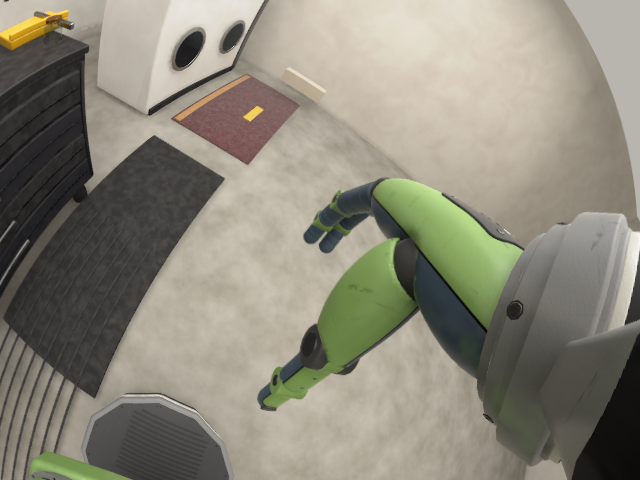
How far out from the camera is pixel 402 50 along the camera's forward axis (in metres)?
2.156

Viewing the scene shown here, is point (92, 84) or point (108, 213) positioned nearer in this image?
point (108, 213)

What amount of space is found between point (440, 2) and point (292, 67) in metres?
1.895

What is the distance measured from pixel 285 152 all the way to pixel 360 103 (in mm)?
1353

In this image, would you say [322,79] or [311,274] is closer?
[311,274]

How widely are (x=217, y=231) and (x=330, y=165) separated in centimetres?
137.4

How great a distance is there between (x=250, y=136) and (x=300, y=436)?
7.234 feet

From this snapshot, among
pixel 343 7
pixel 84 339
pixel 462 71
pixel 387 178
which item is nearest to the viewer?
pixel 387 178

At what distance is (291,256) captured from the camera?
1.682 m

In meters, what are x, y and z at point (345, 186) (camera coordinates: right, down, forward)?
(0.242, -0.508, 2.385)

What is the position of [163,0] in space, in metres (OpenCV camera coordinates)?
(-0.925, -1.416, 0.819)

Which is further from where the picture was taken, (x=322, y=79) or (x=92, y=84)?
(x=322, y=79)

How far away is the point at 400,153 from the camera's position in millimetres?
3160

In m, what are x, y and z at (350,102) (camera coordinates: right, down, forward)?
(0.373, -1.683, 2.804)

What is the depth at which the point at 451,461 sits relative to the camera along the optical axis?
149.4cm

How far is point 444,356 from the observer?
6.754 ft

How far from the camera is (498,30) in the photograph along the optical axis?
1585 millimetres

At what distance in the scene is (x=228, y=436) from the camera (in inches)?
37.28

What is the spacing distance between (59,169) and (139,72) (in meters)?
1.047

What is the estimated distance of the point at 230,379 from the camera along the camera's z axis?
3.647 feet

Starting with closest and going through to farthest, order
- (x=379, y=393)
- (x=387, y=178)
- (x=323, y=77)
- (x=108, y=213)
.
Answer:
(x=387, y=178), (x=108, y=213), (x=379, y=393), (x=323, y=77)

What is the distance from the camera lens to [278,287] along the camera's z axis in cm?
152.3

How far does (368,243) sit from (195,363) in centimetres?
162.9
